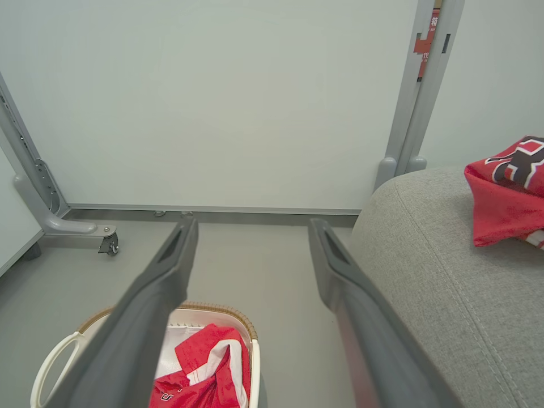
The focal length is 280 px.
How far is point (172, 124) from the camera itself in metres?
0.72

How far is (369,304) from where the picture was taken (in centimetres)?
7.3

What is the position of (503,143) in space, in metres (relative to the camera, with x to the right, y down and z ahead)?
(0.548, -0.143, 0.707)

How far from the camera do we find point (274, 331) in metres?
0.60

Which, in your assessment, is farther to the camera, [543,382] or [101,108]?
[101,108]

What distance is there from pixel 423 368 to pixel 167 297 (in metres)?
0.07

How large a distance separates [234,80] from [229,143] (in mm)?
151

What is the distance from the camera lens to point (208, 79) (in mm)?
655

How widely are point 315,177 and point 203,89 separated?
36.1cm

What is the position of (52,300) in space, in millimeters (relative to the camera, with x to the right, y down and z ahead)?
(-579, 252, 661)

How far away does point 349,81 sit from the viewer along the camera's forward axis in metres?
0.65

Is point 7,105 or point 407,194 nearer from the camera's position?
point 407,194

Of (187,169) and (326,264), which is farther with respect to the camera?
(187,169)

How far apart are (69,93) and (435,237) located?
2.802 feet

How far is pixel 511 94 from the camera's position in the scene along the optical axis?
646 millimetres

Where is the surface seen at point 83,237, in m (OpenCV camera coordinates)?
(-0.585, 0.102, 0.807)

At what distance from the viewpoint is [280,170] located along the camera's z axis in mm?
773

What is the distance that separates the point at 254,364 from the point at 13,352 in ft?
1.94

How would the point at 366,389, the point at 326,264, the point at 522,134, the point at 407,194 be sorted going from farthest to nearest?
the point at 522,134, the point at 407,194, the point at 326,264, the point at 366,389

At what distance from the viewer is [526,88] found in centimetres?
63.6

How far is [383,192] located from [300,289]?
0.34 m

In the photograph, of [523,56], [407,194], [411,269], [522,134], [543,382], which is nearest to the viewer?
[543,382]

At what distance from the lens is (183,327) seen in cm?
49.4
